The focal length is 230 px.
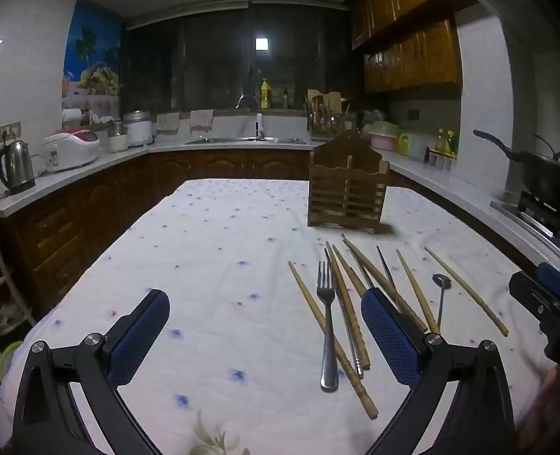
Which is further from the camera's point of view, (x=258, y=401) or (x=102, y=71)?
(x=102, y=71)

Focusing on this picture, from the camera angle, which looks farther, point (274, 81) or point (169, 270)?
point (274, 81)

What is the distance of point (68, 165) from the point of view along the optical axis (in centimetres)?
76.4

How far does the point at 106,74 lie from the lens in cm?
133.8

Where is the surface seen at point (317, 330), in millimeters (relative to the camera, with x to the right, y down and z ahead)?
(38, 102, 214)

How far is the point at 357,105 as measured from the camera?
1847 mm

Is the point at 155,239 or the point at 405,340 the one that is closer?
the point at 405,340

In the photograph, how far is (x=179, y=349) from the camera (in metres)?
0.178

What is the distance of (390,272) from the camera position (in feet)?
1.000

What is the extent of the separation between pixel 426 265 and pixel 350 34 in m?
2.335

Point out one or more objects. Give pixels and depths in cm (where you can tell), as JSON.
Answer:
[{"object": "metal fork", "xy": [327, 326], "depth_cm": 21.8}, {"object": "kettle", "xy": [13, 168]}, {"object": "sink", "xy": [244, 139]}, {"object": "floral cloth", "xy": [218, 247], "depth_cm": 34.7}, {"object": "stove", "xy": [536, 226]}, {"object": "small metal spoon", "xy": [441, 296], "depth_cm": 25.2}]

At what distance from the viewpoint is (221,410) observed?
0.427ft

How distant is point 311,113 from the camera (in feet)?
5.248

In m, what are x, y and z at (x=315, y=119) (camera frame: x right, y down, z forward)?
(0.277, -0.810, 1.611)

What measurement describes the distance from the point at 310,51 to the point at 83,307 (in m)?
2.326

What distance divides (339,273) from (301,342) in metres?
0.126

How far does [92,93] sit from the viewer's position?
1232mm

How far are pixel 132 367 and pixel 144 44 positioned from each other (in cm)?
271.4
